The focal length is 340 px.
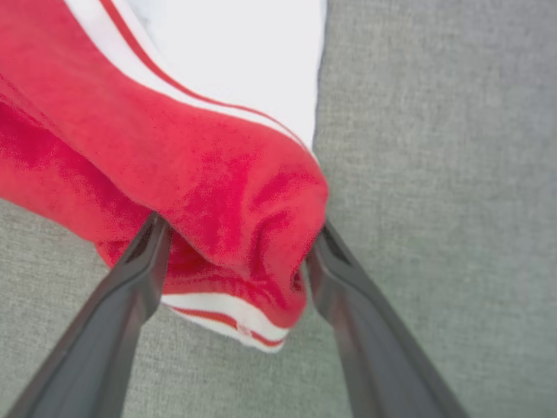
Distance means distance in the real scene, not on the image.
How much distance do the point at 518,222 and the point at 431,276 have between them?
3.6 centimetres

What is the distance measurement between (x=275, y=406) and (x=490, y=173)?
0.113 meters

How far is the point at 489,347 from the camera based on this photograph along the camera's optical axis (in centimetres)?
12.6

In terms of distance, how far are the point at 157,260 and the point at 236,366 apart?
0.061m

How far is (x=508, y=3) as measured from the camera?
0.139 metres

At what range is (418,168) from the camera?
0.127 m

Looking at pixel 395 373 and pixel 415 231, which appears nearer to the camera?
pixel 395 373

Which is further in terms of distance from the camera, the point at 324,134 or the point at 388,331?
the point at 324,134

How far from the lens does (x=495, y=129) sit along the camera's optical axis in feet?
0.428

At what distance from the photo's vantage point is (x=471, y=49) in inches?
5.30

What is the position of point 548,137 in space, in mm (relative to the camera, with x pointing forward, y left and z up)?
(132, -97, 26)

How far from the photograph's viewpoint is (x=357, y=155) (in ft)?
0.419

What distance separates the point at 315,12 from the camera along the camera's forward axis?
0.429 ft

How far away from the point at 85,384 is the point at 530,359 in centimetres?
14.0

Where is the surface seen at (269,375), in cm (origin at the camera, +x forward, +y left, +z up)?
(12.4, 0.4, -6.0)

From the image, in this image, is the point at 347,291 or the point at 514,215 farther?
the point at 514,215

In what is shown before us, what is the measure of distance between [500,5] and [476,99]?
0.043 meters

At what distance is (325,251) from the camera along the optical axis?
91 mm

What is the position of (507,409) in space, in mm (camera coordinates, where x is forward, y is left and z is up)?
(125, -78, -69)

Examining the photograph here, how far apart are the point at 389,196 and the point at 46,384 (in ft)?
0.369

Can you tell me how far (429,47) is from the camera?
0.134 m
